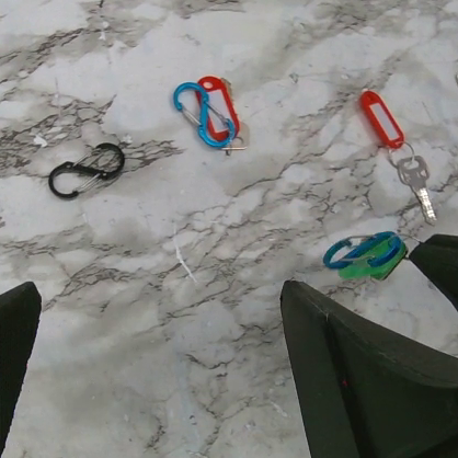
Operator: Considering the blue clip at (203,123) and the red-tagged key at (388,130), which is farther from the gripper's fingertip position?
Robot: red-tagged key
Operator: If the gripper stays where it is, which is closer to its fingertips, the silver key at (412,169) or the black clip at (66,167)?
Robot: black clip
